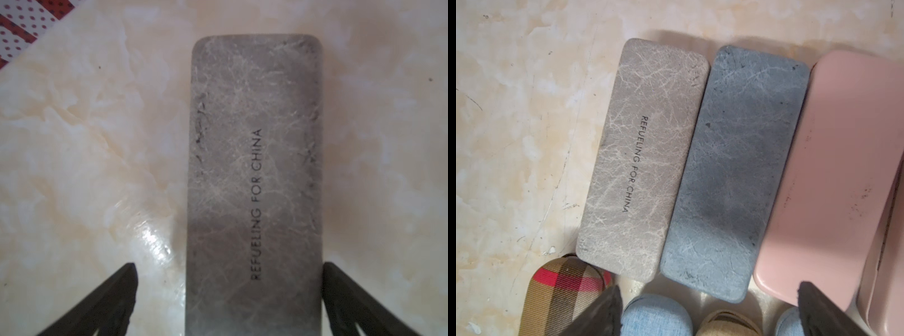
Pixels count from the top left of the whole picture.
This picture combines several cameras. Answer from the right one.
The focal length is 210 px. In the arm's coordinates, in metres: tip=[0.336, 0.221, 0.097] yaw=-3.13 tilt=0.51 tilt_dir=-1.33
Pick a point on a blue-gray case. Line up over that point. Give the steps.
Blue-gray case: pixel (730, 180)
Where the gripper would land: (717, 260)
Offset right in the picture ≈ 0.010 m
Offset up in the picture ≈ 0.055 m
Picture right, in the arm's axes = (cos(yaw), sin(yaw)) = (cos(-3.13), sin(-3.13)) = (-1.000, -0.012)
Picture up, in the arm's axes = (-sin(yaw), cos(yaw)) = (0.012, -1.000)
Move = offset right × picture right + offset up × picture up = 0.010 × (-1.000, -0.012) + 0.055 × (0.012, -1.000) = (-0.009, -0.055) m
Target = tip + move = (0.336, 0.221) + (-0.009, -0.055) = (0.327, 0.166) m
Length of the move = √((-0.009)² + (-0.055)²) = 0.056 m
Lined up before moving (within 0.02 m)? 0.056 ≥ 0.02, so no
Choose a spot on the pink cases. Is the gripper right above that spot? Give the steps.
Pink cases: pixel (844, 180)
Where the gripper would land: (717, 260)
Offset right in the picture ≈ 0.088 m
Offset up in the picture ≈ 0.056 m
Picture right, in the arm's axes = (cos(yaw), sin(yaw)) = (cos(-3.13), sin(-3.13)) = (-1.000, -0.012)
Picture up, in the arm's axes = (-sin(yaw), cos(yaw)) = (0.012, -1.000)
Move = offset right × picture right + offset up × picture up = 0.088 × (-1.000, -0.012) + 0.056 × (0.012, -1.000) = (-0.087, -0.057) m
Target = tip + move = (0.336, 0.221) + (-0.087, -0.057) = (0.249, 0.164) m
Length of the move = √((-0.087)² + (-0.057)²) = 0.104 m
Lined up (within 0.02 m)? 0.104 ≥ 0.02, so no
